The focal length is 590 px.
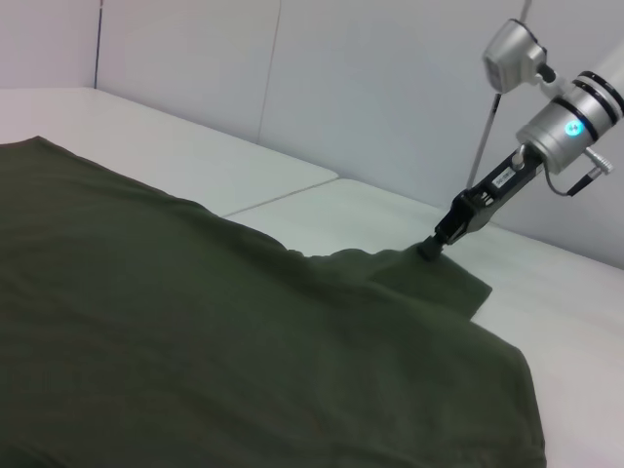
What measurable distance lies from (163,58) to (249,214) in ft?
1.64

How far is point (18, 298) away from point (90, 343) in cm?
7.6

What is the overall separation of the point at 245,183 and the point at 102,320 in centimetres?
40.4

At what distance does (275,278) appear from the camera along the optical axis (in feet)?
1.80

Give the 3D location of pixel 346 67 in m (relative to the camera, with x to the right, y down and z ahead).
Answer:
(0.063, -0.258, 0.903)

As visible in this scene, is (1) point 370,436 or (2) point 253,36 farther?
(2) point 253,36

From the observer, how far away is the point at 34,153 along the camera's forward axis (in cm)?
72.7

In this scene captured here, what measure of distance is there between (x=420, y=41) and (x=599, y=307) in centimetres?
42.9

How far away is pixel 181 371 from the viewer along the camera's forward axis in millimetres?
392

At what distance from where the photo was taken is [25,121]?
856 millimetres

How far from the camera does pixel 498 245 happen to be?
783 mm

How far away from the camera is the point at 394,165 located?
0.91 meters

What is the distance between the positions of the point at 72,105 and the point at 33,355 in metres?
0.71

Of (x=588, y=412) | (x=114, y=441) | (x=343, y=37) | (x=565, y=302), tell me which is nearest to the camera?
(x=114, y=441)

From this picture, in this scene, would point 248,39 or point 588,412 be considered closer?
point 588,412

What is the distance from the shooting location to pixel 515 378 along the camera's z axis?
453 mm

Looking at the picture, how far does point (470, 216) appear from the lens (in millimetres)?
614

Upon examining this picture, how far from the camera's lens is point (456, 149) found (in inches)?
33.67

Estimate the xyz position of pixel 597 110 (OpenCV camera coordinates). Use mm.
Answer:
(273, -119, 561)

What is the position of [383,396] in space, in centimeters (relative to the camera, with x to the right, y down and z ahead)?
(5.4, 11.0, 41.2)

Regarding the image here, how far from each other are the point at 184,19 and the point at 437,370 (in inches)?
31.53

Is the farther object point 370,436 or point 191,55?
point 191,55

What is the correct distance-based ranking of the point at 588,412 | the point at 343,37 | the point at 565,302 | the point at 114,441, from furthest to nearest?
the point at 343,37
the point at 565,302
the point at 588,412
the point at 114,441
